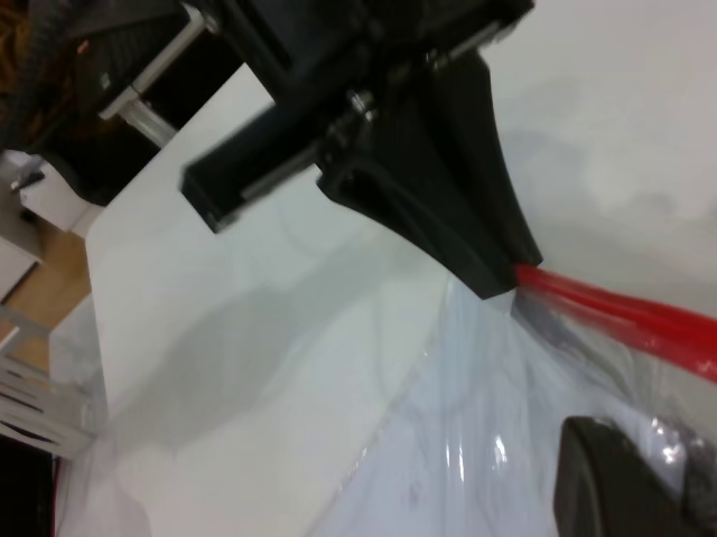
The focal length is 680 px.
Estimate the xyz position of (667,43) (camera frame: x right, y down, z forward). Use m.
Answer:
(0.190, -0.140, 0.416)

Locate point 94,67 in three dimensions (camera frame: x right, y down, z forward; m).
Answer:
(-0.465, -0.374, 1.241)

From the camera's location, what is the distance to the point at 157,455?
0.520 meters

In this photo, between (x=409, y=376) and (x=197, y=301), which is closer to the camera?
(x=409, y=376)

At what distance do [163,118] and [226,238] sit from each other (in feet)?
2.006

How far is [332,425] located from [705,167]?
257 mm

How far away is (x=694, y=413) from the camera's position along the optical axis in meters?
0.293

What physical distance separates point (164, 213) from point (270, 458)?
0.354m

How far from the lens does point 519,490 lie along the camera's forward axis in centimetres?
32.7

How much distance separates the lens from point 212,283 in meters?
0.590

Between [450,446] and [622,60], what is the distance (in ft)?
0.864

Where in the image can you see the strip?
(627, 319)

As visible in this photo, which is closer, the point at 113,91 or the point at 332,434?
the point at 332,434

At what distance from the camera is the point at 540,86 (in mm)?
465

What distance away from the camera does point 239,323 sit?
1.765 feet

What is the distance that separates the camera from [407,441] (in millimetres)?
384

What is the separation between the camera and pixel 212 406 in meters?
0.509

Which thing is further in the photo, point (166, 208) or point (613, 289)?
point (166, 208)
